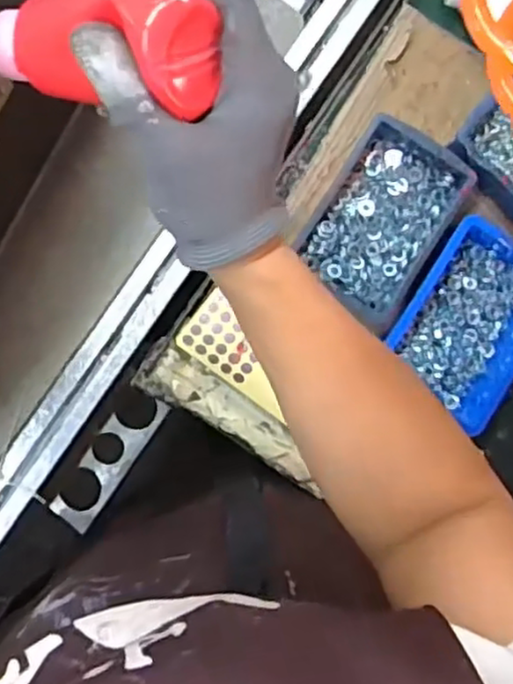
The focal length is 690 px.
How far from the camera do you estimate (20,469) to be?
61.2 centimetres

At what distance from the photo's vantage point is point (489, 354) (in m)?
0.57

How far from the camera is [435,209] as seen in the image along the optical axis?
0.55 meters

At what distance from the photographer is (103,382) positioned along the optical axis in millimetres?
603

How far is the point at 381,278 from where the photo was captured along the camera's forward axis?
0.55 metres

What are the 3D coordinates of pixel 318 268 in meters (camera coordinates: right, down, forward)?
(0.049, -0.062, 0.543)

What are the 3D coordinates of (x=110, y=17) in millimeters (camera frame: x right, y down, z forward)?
(-54, -122, 243)

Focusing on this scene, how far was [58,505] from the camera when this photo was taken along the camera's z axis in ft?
2.17

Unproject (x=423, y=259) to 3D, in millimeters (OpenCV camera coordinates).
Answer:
(130, -68, 535)

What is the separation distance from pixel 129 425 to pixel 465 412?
298 millimetres

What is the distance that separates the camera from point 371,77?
56.5 centimetres

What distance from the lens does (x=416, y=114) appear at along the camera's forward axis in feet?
1.87

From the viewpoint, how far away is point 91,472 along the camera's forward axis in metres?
0.66
